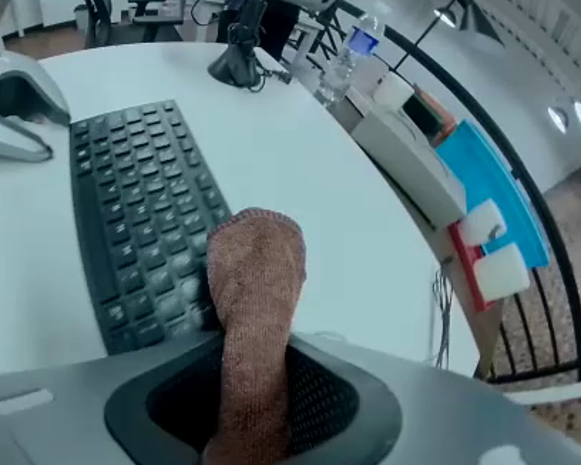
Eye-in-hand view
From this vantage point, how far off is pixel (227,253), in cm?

Roughly 11.4 centimeters.

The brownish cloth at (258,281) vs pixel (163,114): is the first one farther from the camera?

No.

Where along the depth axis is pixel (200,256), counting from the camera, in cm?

Roughly 15.1 centimeters.

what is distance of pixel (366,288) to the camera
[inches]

Roughly 9.3 inches.

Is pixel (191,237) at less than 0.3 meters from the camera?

Yes.

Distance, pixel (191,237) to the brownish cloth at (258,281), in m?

Roughly 0.083 meters.

